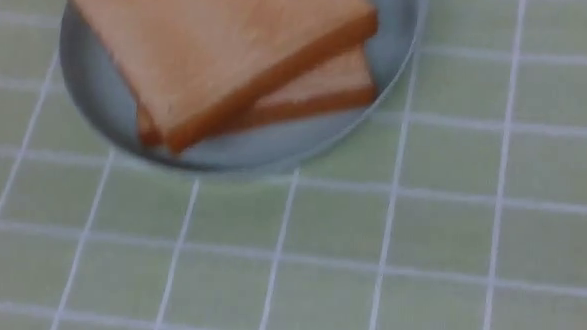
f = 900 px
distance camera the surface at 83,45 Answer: 49 centimetres.
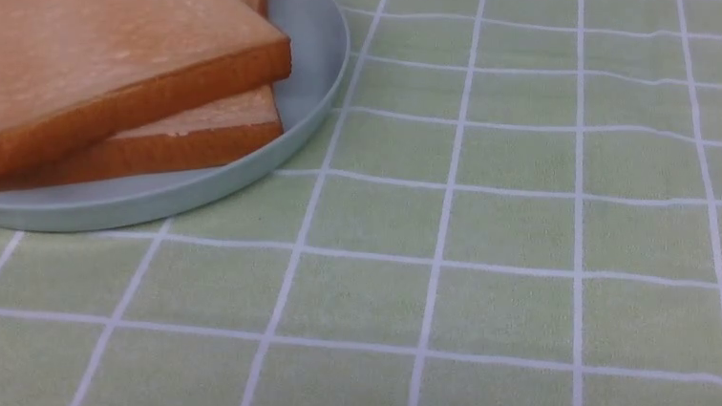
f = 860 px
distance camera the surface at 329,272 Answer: 29 centimetres.
